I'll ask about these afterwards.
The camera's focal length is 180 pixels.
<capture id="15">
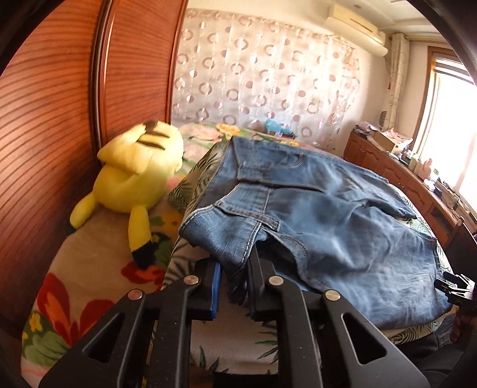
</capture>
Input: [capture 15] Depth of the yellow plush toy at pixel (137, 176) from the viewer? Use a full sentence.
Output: From the look of it, the yellow plush toy at pixel (137, 176) is 15.9 inches from the camera.
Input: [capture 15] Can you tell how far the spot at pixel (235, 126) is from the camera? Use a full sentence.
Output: The z-distance from the camera to the spot at pixel (235, 126) is 54.1 inches.
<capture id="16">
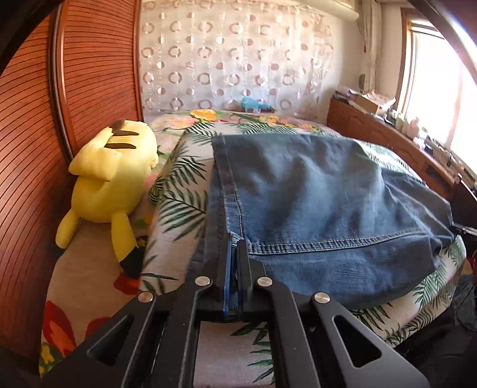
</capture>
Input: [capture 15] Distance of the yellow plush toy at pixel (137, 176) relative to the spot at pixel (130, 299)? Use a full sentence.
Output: Between the spot at pixel (130, 299) and the yellow plush toy at pixel (137, 176), the distance is 16.0 inches.
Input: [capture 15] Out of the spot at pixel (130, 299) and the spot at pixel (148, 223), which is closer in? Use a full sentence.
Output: Measured from the camera, the closer of the spot at pixel (130, 299) and the spot at pixel (148, 223) is the spot at pixel (130, 299).
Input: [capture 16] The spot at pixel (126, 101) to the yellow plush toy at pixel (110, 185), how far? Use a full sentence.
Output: The actual distance between the spot at pixel (126, 101) and the yellow plush toy at pixel (110, 185) is close to 29.2 inches.
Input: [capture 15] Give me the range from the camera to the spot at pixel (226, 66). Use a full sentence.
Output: The distance between the camera and the spot at pixel (226, 66) comes out to 62.1 inches.
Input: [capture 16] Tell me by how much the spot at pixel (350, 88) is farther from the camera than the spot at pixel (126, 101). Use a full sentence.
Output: Behind the spot at pixel (126, 101), at a greater camera distance, sits the spot at pixel (350, 88), by 34.6 inches.
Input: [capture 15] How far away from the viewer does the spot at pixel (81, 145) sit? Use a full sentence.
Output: The spot at pixel (81, 145) has a depth from the camera of 17.4 inches.
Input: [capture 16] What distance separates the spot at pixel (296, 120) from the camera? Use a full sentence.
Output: The image puts the spot at pixel (296, 120) at a depth of 53.6 inches.
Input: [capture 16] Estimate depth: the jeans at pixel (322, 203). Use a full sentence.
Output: The jeans at pixel (322, 203) have a depth from the camera of 6.7 inches.
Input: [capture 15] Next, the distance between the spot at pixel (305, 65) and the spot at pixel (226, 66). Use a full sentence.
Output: The distance separating the spot at pixel (305, 65) and the spot at pixel (226, 66) is roughly 34.0 inches.
